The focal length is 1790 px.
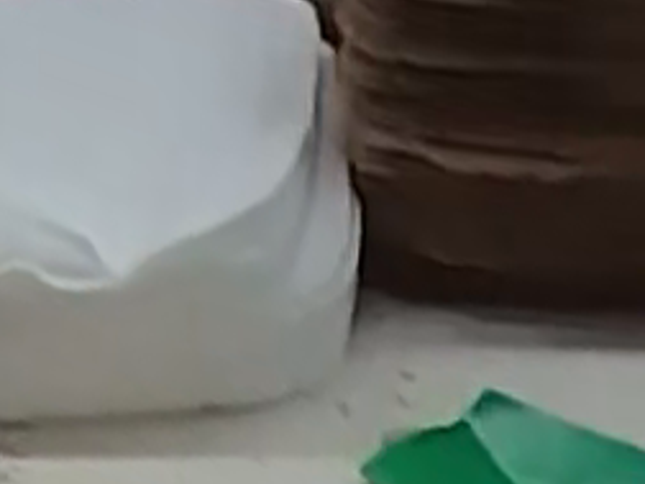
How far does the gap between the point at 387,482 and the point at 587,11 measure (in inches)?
4.57

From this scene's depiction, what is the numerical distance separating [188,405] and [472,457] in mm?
70

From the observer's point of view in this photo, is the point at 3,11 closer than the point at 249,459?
No

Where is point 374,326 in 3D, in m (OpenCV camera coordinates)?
(0.014, 0.022, 0.462)

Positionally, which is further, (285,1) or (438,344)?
(285,1)

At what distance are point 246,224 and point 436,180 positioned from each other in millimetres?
58

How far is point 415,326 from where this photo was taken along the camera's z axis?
464 millimetres

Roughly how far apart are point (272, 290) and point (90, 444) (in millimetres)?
60

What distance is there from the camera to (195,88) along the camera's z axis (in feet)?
1.551

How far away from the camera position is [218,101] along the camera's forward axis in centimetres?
46.3

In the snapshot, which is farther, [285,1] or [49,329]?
[285,1]

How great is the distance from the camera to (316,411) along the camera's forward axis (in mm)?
433

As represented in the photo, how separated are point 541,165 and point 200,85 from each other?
97 mm

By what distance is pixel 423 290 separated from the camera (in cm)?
47.5

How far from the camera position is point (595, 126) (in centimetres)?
42.3

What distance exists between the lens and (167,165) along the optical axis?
1.427 ft

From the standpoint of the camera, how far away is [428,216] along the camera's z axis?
0.456m

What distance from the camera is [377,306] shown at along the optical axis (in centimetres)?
47.2

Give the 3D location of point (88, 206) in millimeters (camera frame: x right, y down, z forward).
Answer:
(-55, -8, 420)

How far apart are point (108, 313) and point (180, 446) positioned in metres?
0.041

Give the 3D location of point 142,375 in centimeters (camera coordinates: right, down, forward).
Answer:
(-4.3, 3.2, 42.5)
